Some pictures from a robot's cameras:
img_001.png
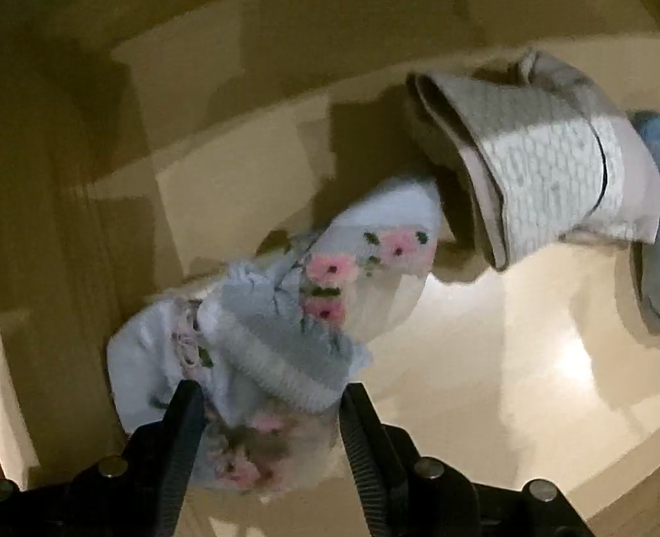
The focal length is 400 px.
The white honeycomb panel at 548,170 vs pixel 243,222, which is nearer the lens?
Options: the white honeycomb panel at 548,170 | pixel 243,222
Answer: the white honeycomb panel at 548,170
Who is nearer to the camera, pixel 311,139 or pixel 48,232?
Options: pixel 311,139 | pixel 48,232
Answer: pixel 48,232
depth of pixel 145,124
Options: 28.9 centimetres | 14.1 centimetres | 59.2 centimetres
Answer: 14.1 centimetres
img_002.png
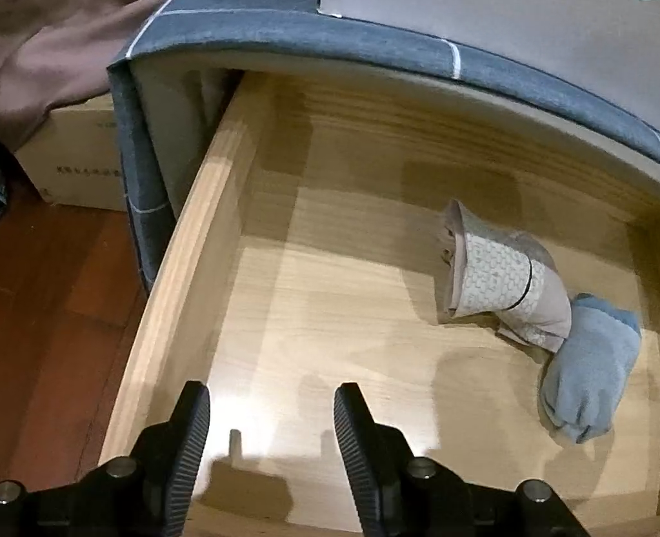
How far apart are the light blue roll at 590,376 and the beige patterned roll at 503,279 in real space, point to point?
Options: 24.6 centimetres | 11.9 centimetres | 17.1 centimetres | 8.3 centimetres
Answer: 8.3 centimetres
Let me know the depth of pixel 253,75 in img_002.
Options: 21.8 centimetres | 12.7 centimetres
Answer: 21.8 centimetres
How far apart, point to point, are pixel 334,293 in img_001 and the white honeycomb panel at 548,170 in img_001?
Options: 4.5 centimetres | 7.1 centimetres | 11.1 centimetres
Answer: 7.1 centimetres
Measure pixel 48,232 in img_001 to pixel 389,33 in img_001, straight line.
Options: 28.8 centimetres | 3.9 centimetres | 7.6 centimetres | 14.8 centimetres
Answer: 14.8 centimetres
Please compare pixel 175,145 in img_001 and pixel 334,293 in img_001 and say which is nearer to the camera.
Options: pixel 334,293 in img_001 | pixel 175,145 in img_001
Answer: pixel 334,293 in img_001
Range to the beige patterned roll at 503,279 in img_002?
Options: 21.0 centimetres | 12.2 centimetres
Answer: 21.0 centimetres
